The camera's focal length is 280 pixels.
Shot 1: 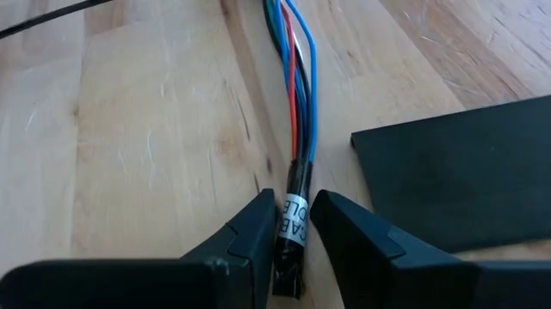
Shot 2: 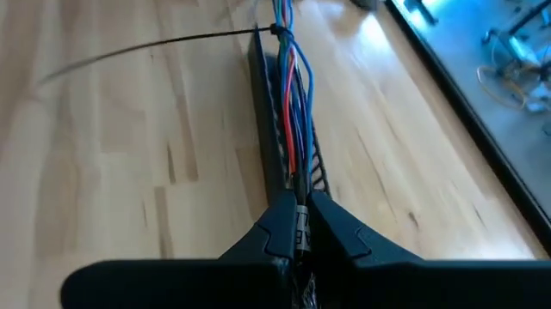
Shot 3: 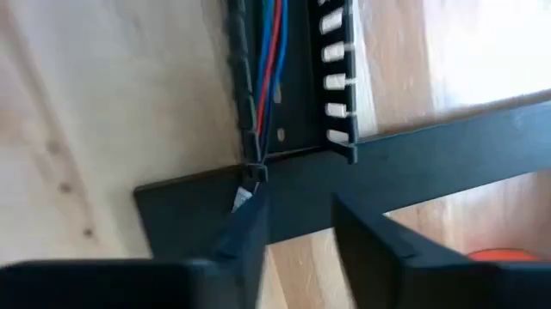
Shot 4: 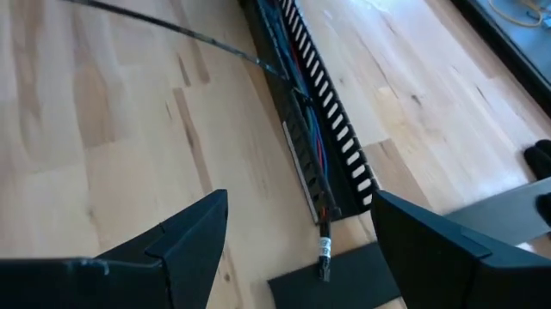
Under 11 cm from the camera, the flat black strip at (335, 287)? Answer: no
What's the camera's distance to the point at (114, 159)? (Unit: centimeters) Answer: 24.7
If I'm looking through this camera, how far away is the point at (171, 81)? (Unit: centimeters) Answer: 29.3
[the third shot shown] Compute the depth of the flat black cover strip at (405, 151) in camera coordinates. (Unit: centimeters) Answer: 16.6
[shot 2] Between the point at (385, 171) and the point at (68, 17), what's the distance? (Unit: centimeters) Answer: 42.5
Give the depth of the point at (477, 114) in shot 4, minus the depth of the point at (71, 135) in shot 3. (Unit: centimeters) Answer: 23.5
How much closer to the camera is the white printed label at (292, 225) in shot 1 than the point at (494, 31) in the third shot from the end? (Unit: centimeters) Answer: 303.6
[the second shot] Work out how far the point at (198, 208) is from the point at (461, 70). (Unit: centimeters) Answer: 307.5
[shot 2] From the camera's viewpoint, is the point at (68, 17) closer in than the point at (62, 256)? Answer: no
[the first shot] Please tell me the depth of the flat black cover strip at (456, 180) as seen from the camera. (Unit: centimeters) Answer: 9.0
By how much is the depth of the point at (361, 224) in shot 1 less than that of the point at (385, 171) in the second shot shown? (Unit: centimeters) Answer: 28.6
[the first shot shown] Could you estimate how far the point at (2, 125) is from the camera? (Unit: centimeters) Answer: 14.5
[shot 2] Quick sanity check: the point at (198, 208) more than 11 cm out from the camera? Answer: yes
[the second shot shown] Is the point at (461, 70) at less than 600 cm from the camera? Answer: yes
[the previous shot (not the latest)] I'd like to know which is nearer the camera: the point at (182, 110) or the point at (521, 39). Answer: point at (182, 110)
